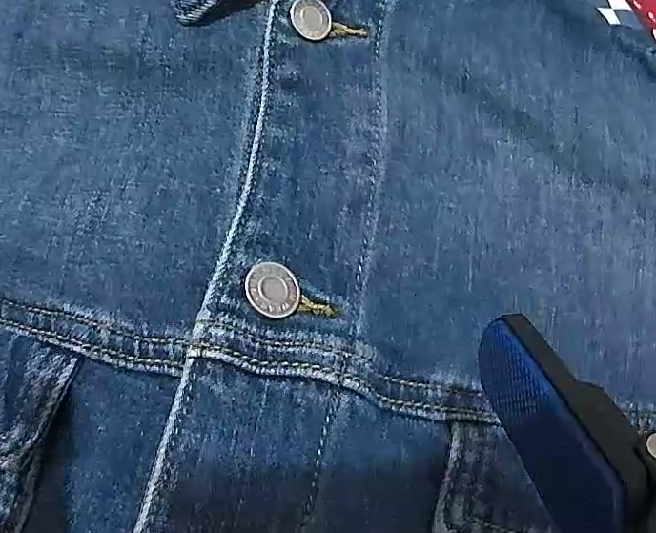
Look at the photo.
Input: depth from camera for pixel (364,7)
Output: Roughly 19 cm.
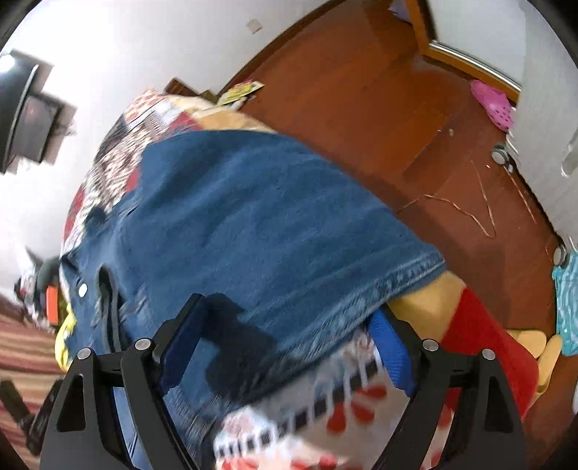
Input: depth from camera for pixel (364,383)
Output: Roughly 8 cm.
